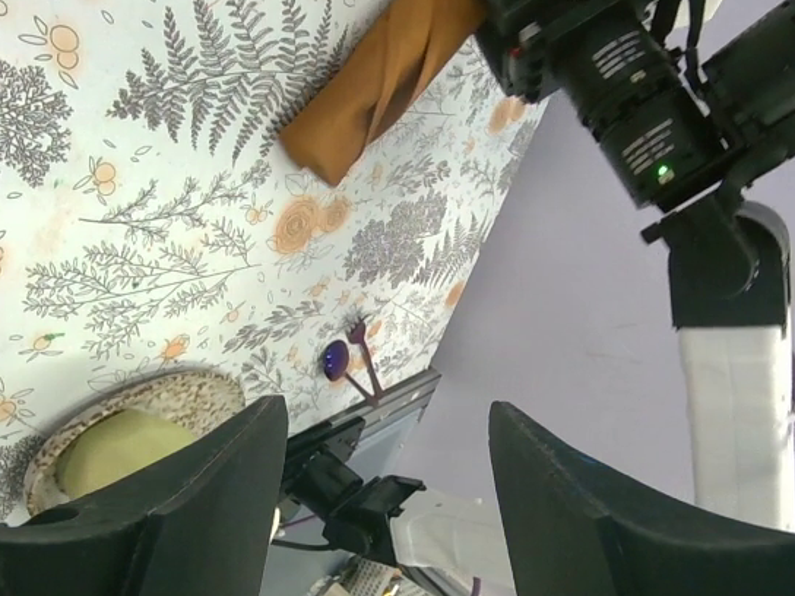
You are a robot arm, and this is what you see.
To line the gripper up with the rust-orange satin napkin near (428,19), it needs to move 2 centimeters right.
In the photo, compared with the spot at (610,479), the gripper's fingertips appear higher.
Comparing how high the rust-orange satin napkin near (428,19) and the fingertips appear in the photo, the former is higher.
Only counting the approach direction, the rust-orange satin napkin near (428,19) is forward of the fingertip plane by 30 centimeters.
